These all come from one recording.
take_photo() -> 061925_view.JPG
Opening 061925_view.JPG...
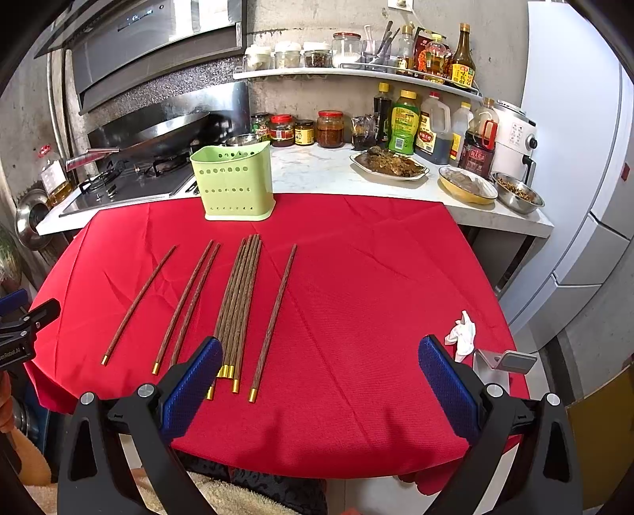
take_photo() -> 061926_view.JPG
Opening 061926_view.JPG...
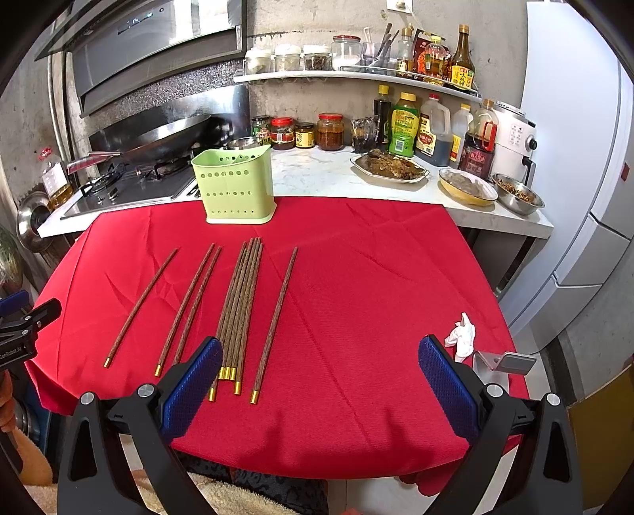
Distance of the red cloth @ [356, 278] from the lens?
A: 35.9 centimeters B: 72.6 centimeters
A
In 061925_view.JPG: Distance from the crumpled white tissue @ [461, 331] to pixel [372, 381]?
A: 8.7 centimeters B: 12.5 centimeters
B
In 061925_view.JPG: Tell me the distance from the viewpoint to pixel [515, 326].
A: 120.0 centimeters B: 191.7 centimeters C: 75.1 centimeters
C
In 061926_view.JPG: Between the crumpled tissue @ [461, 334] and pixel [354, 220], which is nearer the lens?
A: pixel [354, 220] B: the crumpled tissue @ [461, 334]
B
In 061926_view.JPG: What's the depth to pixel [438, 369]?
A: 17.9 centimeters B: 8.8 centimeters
B
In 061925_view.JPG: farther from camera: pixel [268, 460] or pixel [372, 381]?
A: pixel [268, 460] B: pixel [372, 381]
B
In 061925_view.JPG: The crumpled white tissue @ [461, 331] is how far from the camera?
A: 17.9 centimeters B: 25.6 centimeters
B
